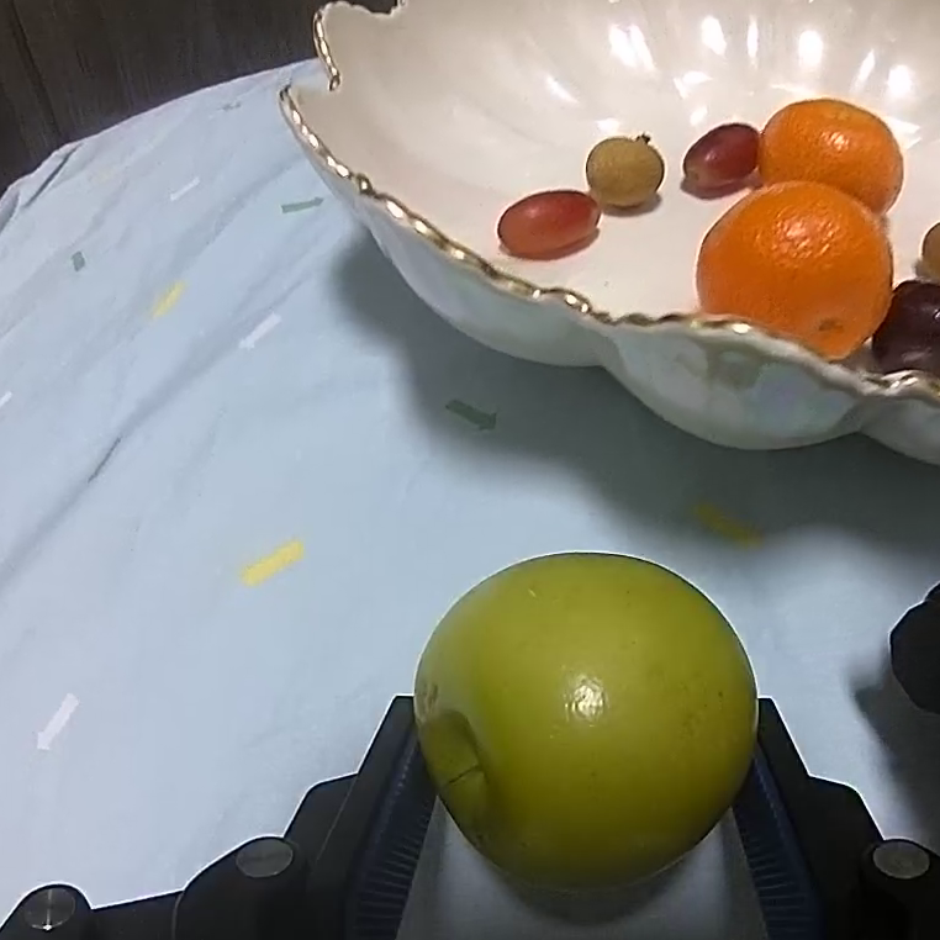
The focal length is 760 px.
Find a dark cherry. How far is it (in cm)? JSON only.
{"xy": [929, 328], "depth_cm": 16.6}
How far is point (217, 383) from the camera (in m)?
0.19
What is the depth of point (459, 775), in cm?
8.9
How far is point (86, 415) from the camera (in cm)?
18.0
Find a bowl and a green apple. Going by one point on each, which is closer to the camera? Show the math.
Bowl: pixel (463, 100), depth: about 22.4 cm
Green apple: pixel (586, 690), depth: about 8.6 cm
Depths: 8.6 < 22.4
Closer: green apple
